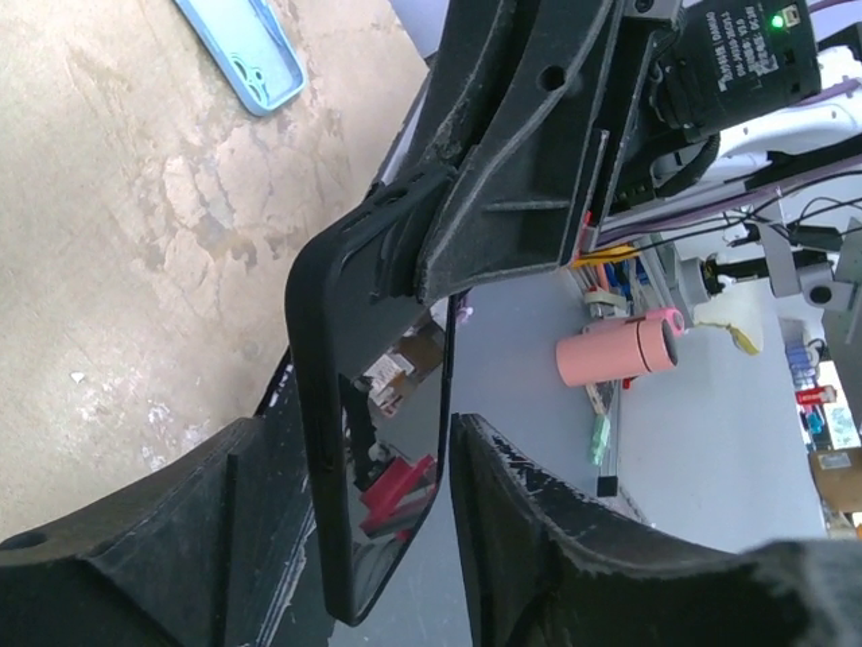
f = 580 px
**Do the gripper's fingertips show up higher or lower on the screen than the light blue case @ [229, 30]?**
lower

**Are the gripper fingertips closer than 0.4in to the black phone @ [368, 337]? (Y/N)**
N

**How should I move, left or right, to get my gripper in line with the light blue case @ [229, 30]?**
left

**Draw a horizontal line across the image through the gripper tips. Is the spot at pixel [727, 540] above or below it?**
below

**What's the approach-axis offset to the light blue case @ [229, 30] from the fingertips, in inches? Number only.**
13.8

